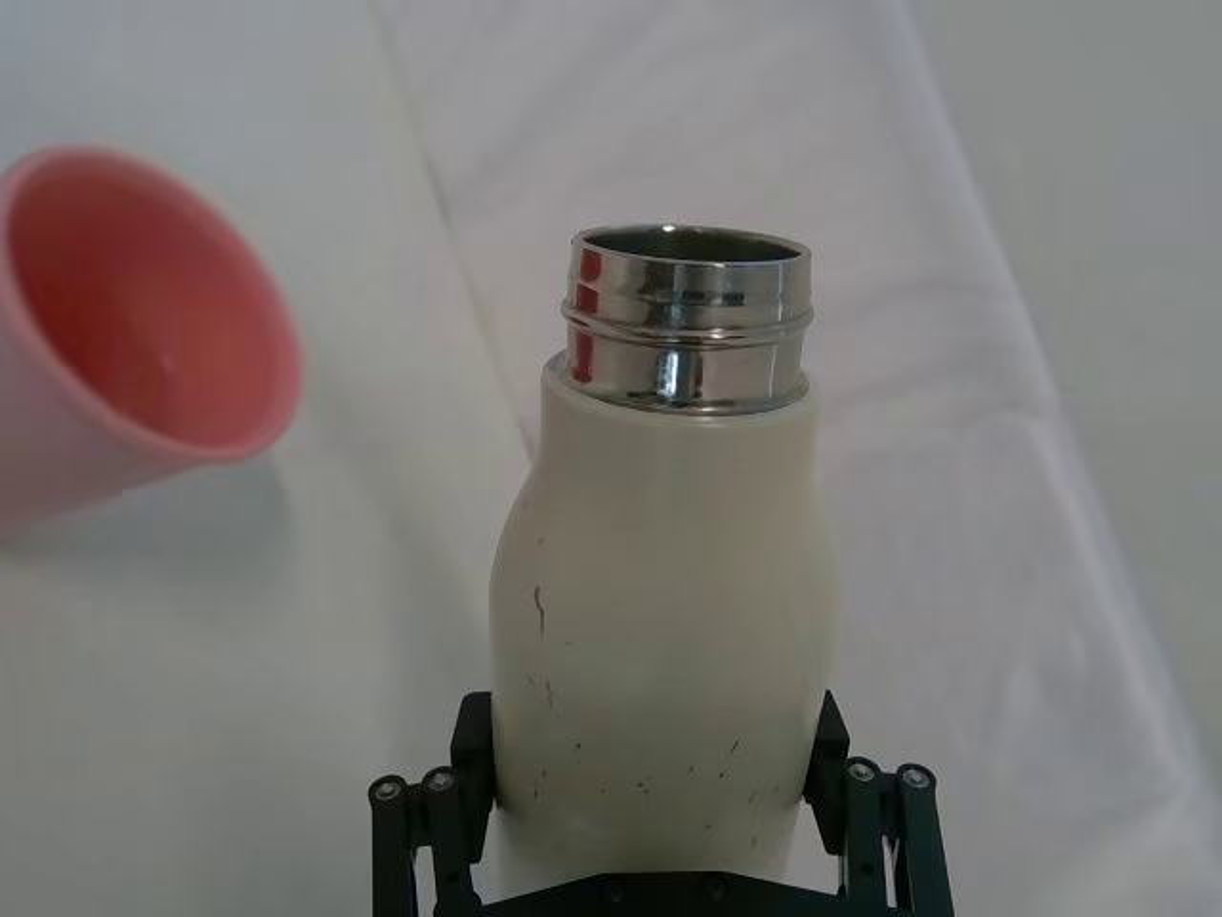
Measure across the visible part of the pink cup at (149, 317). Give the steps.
Actual size ≈ 6.7 cm
Opposite edges: (149, 167), (149, 480)
Size in the image = 480 − 167 = 313 px
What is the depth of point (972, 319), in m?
0.393
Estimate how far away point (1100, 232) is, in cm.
39.7
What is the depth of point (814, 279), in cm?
41.8
